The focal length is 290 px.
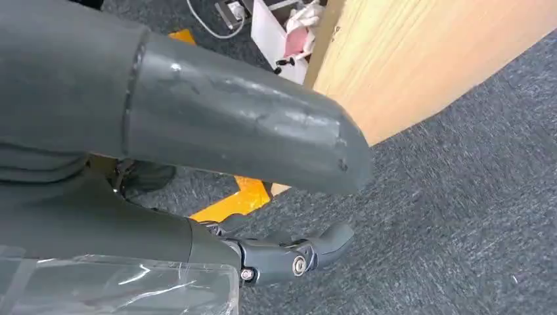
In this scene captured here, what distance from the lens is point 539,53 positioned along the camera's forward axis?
0.943 metres

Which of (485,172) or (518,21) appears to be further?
(485,172)

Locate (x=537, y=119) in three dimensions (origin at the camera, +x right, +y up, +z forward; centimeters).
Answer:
(78.8, 12.4, 85.7)

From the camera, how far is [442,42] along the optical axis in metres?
0.293

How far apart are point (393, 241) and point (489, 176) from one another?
34.6 cm

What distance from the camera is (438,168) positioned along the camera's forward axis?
2.541 feet

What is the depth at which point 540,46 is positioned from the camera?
0.954 metres

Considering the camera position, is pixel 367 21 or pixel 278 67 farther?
pixel 278 67

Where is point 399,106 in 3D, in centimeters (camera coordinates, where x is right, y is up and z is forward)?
(20.2, 8.9, 47.4)

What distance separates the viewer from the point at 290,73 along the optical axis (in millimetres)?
725

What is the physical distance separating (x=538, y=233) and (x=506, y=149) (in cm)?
23.5

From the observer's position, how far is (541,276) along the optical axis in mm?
714

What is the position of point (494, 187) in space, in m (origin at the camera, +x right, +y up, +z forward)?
(0.595, -0.076, 0.774)

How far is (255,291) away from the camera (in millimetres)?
643

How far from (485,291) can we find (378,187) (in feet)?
1.166

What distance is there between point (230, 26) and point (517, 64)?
3.040 feet

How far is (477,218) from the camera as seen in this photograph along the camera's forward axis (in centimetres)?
74.3

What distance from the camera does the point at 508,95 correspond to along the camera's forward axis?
0.872m

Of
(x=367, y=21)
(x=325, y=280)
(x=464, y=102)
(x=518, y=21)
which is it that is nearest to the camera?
(x=367, y=21)

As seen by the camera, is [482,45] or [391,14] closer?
[391,14]

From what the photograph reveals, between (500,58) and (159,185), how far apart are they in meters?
0.755

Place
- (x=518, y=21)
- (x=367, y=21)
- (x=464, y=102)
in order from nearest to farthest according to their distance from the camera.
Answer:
(x=367, y=21), (x=518, y=21), (x=464, y=102)

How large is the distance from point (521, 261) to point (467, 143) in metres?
0.330
